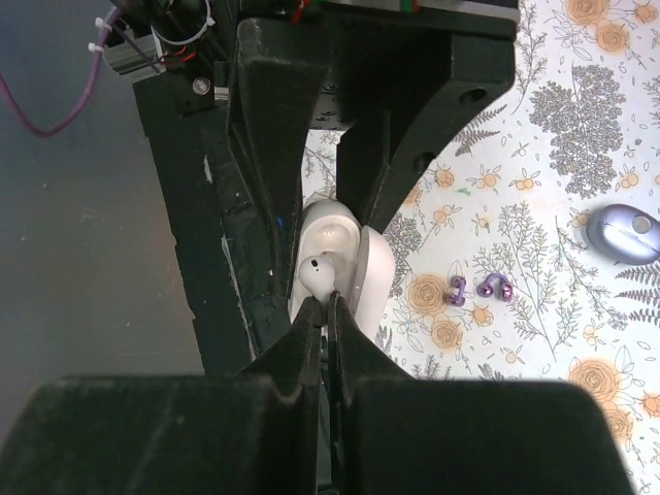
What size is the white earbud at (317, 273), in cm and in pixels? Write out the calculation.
Physical span: about 1.5 cm
Opposite edges: (304, 260), (334, 290)
Span in pixels = sqrt((334 - 304)^2 + (290 - 260)^2) = 42 px
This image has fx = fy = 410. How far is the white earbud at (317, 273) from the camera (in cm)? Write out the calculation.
Distance from the camera = focal length * physical span / span in pixels = 410 * 1.5 / 42 = 14.6 cm
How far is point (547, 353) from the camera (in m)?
0.382
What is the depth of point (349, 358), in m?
0.087
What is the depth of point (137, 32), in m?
0.448
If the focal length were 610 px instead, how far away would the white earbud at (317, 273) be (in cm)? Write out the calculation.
Distance from the camera = focal length * physical span / span in pixels = 610 * 1.5 / 42 = 21.8 cm
